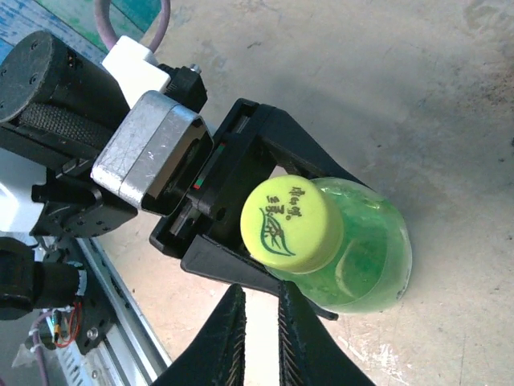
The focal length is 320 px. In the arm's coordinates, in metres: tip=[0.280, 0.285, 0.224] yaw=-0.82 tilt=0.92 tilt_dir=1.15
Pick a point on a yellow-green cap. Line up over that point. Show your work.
Yellow-green cap: pixel (291, 223)
Spot straight below the gripper: (318, 299)
Offset right in the image ≈ 0.008 m (measured in the arm's xy plane; from this camera angle, the point appears left of the landing spot)
Offset up in the image ≈ 0.024 m
Image right, in the arm's axes = (cos(yaw), sin(yaw)) = (cos(-0.82), sin(-0.82)) = (0.682, -0.731)
Image up, in the arm's axes = (-sin(yaw), cos(yaw)) = (0.731, 0.682)
Move = offset right × image right + offset up × image up = 0.008 × (0.682, -0.731) + 0.024 × (0.731, 0.682) = (0.023, 0.011) m
New position = tip + move = (0.280, 0.285) + (0.023, 0.011) = (0.303, 0.296) m
Distance to move = √(0.023² + 0.011²) = 0.025 m
Lined up already (within 0.02 m)? 0.025 ≥ 0.02, so no
